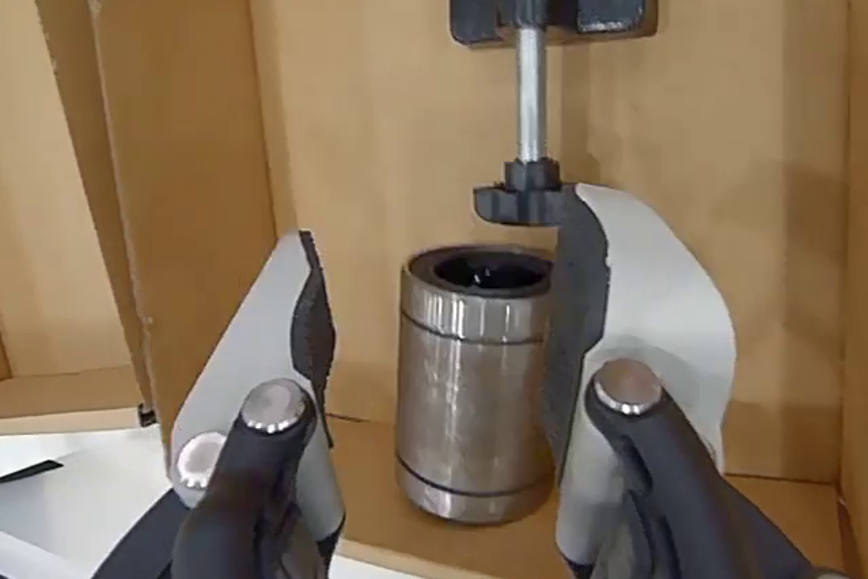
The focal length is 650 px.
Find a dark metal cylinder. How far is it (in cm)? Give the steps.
Location: (470, 447)
Endpoints: (474, 246), (474, 522)
Apparent size = 522 − 246 = 276 px
Real size ≈ 8.1 cm
Depth = focal length × real size ÷ apparent size = 650 × 8.1 ÷ 276 = 19.1 cm
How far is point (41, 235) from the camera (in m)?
0.327
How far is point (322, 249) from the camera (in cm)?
25.5
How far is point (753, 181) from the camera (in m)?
0.186
